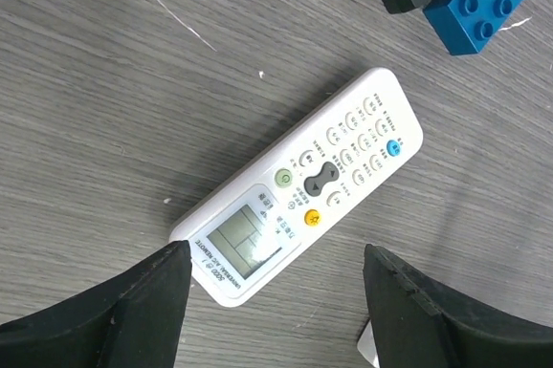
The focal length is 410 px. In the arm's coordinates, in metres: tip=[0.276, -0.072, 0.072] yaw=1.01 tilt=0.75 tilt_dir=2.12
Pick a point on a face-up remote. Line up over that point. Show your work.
Face-up remote: at (254, 226)
Spot straight below the gripper: (243, 225)
Error right in the image ≈ 0.005 m
Error up in the image ≈ 0.000 m
Image right, in the arm's axes = (cos(yaw), sin(yaw)) = (cos(1.01), sin(1.01)) = (0.532, 0.847)
Image up, in the arm's axes = (-sin(yaw), cos(yaw)) = (-0.847, 0.532)
Move = error right × image right + error up × image up = 0.005 × (0.532, 0.847) + 0.000 × (-0.847, 0.532) = (0.003, 0.004) m
Goal = tip + move = (0.276, -0.072) + (0.003, 0.004) = (0.279, -0.068) m
Distance to move = √(0.003² + 0.004²) = 0.005 m
Lined up already (within 0.02 m)? 0.005 < 0.02, so yes
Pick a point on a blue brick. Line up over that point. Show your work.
Blue brick: at (467, 12)
Spot straight below the gripper: (243, 225)
Error right in the image ≈ 0.114 m
Error up in the image ≈ 0.098 m
Image right, in the arm's axes = (cos(yaw), sin(yaw)) = (cos(1.01), sin(1.01)) = (0.532, 0.847)
Image up, in the arm's axes = (-sin(yaw), cos(yaw)) = (-0.847, 0.532)
Move = error right × image right + error up × image up = 0.114 × (0.532, 0.847) + 0.098 × (-0.847, 0.532) = (-0.022, 0.149) m
Goal = tip + move = (0.276, -0.072) + (-0.022, 0.149) = (0.254, 0.077) m
Distance to move = √((-0.022)² + 0.149²) = 0.151 m
Lined up already (within 0.02 m)? 0.151 ≥ 0.02, so no
